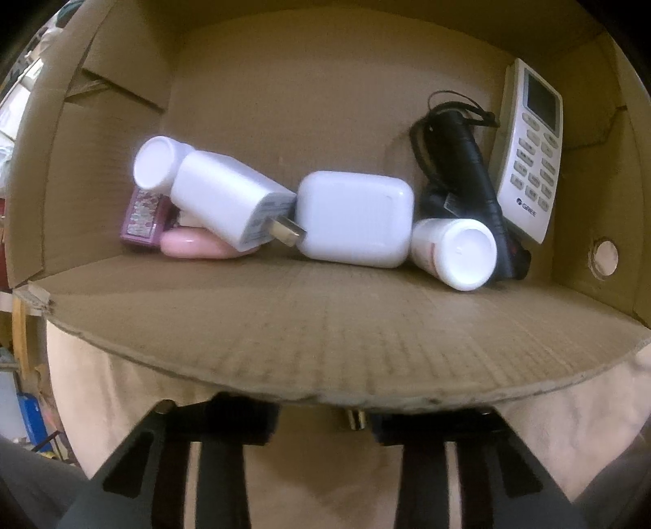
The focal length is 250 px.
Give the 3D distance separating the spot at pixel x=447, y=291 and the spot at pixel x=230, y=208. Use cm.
8.3 cm
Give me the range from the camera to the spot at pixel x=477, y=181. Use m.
0.089 m
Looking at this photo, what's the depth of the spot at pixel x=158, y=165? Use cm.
7.5 cm
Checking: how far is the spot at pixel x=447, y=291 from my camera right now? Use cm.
8.6 cm
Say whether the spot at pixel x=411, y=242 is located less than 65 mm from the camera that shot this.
no
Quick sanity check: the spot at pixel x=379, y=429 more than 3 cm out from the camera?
yes
